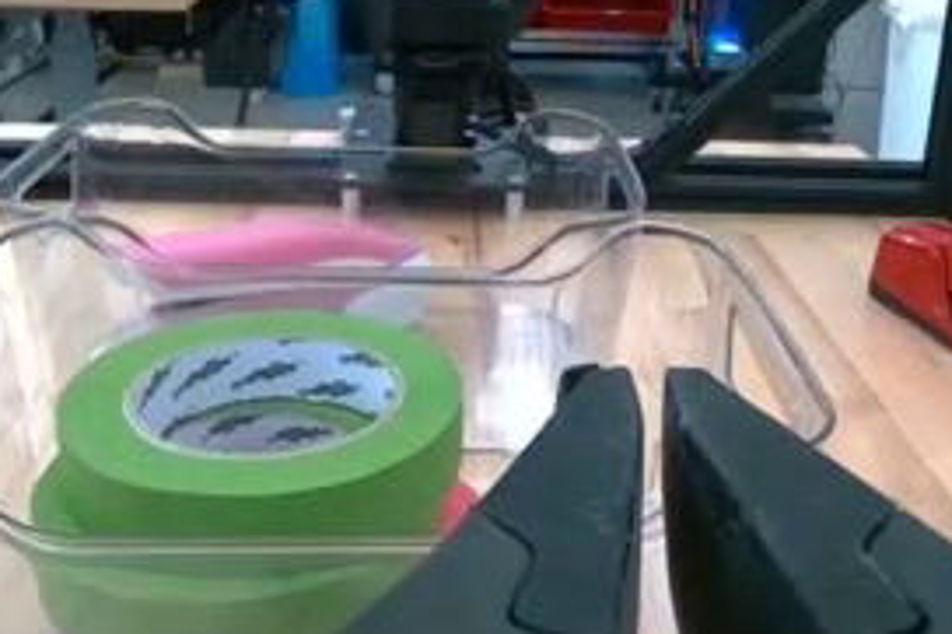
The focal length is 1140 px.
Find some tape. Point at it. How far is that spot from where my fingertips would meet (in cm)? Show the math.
Where the fingertips would meet: at (657, 431), depth: about 11.0 cm
Tape: at (267, 425), depth: about 34.0 cm
Ahead = object depth - fingertip depth = 34.0 - 11.0 = 23.0 cm
Right of the fingertips: about -9.6 cm
Down from the fingertips: about 3.9 cm
Distance = sqrt(ahead^2 + right^2 + down^2) = sqrt(23.0^2 + (-9.6)^2 + 3.9^2) = 25.2 cm
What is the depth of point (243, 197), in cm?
74.4
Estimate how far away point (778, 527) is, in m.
0.07
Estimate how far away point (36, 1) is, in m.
1.93
